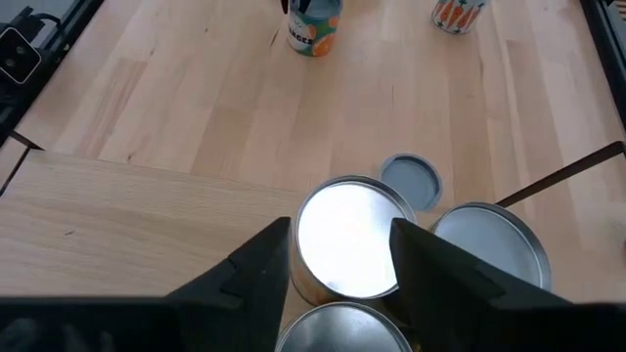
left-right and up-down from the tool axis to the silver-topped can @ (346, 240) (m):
right: 0.01, then down: 0.04
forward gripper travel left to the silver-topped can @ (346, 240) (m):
0.05
